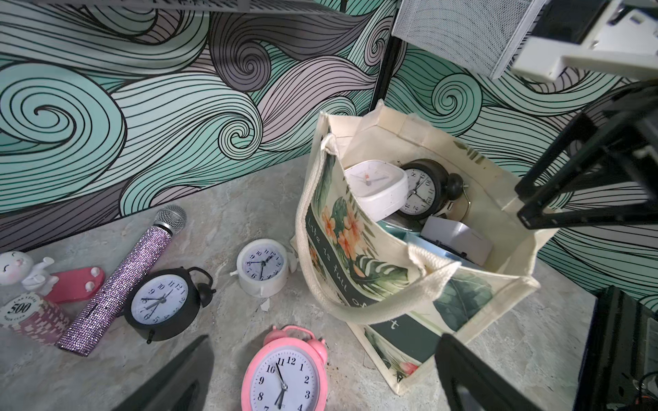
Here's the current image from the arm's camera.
TCP to the pale square alarm clock at column 375, row 180 along tool axis - 246 millimetres
TCP to the glittery microphone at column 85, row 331 along tool axis - 140 millimetres
TCP to the pink round alarm clock at column 284, row 383 along tool axis - 109 millimetres
sideways offset of the glittery microphone from fingertips - 314 millimetres to the left
the pink round alarm clock at column 284, row 383 left-right relation to gripper - left
sideways alignment to the pale square alarm clock at column 375, row 180 - 72 millimetres to the right
the pink round alarm clock at column 284, row 383 above/below tool axis (wrist cam) - 234 millimetres down
